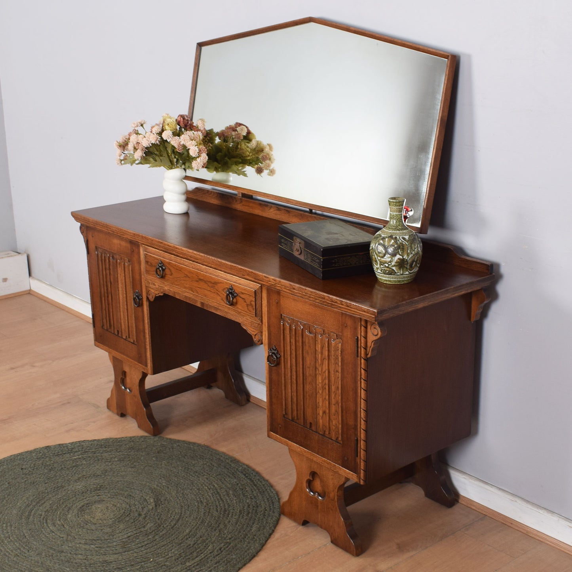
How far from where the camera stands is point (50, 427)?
3.10 m

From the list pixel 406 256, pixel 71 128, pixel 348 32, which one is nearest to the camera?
pixel 406 256

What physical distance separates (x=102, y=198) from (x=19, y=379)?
1.10 metres

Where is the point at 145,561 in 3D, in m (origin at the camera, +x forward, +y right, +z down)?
(2.24, -0.44, 0.87)

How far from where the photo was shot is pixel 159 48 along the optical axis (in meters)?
3.37

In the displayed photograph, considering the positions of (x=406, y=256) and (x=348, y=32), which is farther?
(x=348, y=32)

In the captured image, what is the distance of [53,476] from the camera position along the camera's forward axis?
2719 millimetres

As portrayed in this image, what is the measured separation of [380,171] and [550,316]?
728 mm

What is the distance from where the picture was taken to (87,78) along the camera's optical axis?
12.7 feet

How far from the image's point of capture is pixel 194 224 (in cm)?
277

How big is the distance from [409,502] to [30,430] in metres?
1.64

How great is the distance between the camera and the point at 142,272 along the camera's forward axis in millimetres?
2750

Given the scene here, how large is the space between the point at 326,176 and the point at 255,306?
63cm

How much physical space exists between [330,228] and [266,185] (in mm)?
657

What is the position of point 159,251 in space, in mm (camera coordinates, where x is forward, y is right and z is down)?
(2619, -467, -127)

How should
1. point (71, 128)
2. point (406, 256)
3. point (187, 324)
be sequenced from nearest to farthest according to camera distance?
1. point (406, 256)
2. point (187, 324)
3. point (71, 128)

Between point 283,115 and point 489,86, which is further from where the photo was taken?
point 283,115

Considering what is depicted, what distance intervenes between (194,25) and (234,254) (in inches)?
52.5

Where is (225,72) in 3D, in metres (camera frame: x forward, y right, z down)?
(2.98, -0.25, -0.90)

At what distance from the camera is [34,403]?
331 centimetres

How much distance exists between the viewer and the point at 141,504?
2545mm

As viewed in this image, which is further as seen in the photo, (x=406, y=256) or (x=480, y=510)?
(x=480, y=510)

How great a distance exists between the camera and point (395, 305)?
1.91 metres
